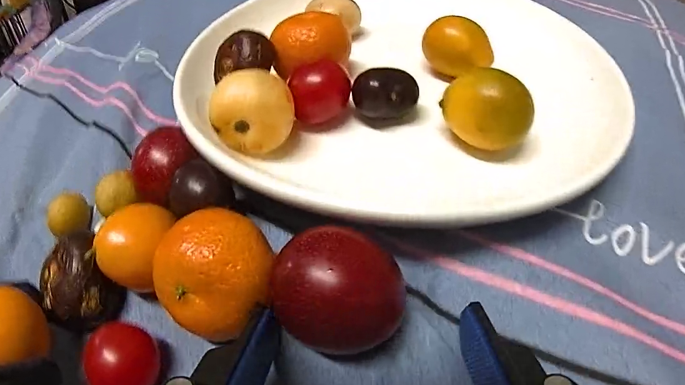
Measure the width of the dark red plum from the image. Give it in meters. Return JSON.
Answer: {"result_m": 0.040}
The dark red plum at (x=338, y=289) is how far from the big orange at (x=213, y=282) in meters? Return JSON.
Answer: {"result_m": 0.039}
